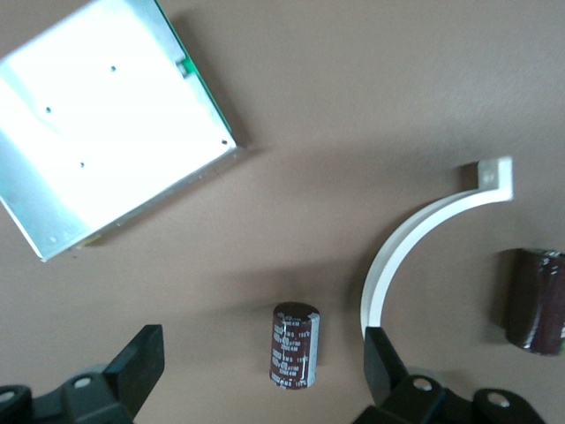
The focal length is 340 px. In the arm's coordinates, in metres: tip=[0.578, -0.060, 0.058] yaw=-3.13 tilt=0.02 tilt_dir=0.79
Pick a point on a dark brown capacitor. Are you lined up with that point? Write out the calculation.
Dark brown capacitor: at (536, 296)
Going straight down, the gripper lands at: (271, 296)
Gap right in the picture ≈ 0.164 m
Gap up in the picture ≈ 0.006 m
Picture right, in the arm's axes = (cos(yaw), sin(yaw)) = (cos(-3.13), sin(-3.13)) = (-1.000, -0.012)
Picture up, in the arm's axes = (-sin(yaw), cos(yaw)) = (0.012, -1.000)
Move = gap right × picture right + gap up × picture up = 0.164 × (-1.000, -0.012) + 0.006 × (0.012, -1.000) = (-0.164, -0.008) m
Goal = tip + move = (0.578, -0.060) + (-0.164, -0.008) = (0.414, -0.068) m
Length of the move = √((-0.164)² + (-0.008)²) = 0.164 m
Lined up (within 0.02 m)? 0.164 ≥ 0.02, so no
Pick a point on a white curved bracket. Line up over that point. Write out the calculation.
White curved bracket: at (495, 171)
Going straight down, the gripper lands at: (271, 296)
Gap right in the picture ≈ 0.134 m
Gap up in the picture ≈ 0.082 m
Picture right, in the arm's axes = (cos(yaw), sin(yaw)) = (cos(-3.13), sin(-3.13)) = (-1.000, -0.012)
Picture up, in the arm's axes = (-sin(yaw), cos(yaw)) = (0.012, -1.000)
Move = gap right × picture right + gap up × picture up = 0.134 × (-1.000, -0.012) + 0.082 × (0.012, -1.000) = (-0.133, -0.084) m
Goal = tip + move = (0.578, -0.060) + (-0.133, -0.084) = (0.445, -0.144) m
Length of the move = √((-0.133)² + (-0.084)²) = 0.157 m
Lined up before the move (within 0.02 m)? 0.157 ≥ 0.02, so no
